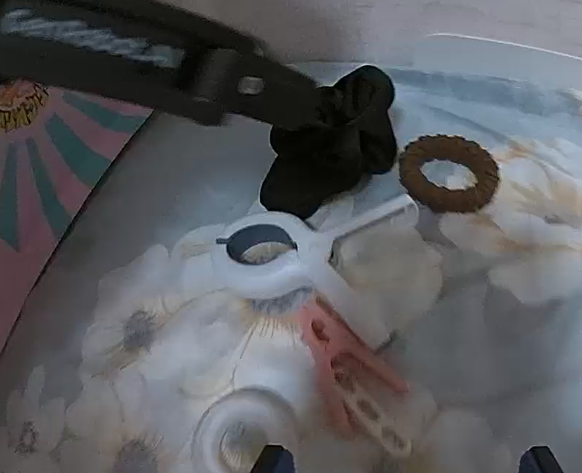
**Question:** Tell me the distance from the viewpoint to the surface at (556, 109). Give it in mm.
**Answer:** 201mm

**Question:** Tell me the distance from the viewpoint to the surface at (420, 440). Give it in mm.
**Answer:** 138mm

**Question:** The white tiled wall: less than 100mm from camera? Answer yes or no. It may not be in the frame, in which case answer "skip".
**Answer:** skip

